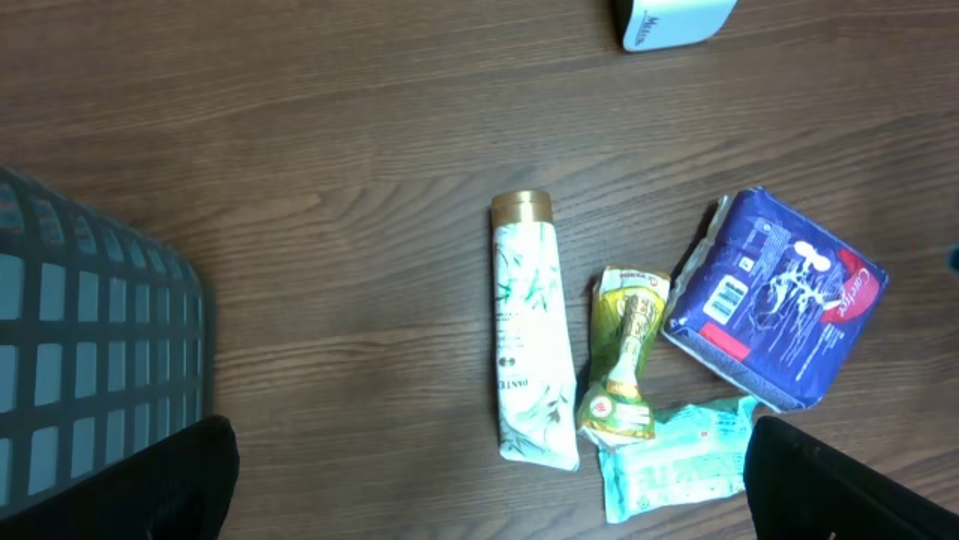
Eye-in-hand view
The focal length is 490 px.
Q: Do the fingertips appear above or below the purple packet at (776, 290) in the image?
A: In the image, the fingertips are below the purple packet at (776, 290).
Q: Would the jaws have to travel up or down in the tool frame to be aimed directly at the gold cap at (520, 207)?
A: In gripper coordinates, pointing straight at the gold cap at (520, 207) requires the gripper to move down.
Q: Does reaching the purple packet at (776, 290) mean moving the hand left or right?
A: My answer: right.
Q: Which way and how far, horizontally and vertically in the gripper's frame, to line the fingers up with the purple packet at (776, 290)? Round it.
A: It's 22 centimeters to the right and 10 centimeters down in the gripper's frame.
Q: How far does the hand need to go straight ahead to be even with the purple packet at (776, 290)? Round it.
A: 24 centimeters along the approach axis.
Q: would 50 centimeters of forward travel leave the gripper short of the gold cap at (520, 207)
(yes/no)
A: No.
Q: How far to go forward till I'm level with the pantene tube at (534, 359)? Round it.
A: Close to 22 centimeters.
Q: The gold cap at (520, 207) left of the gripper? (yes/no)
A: No.
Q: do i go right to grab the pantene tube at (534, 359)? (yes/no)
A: Yes.
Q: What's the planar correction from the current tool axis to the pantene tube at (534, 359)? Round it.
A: To line the gripper up with the pantene tube at (534, 359) in its own frame, it should move 4 centimeters to the right and 14 centimeters down.
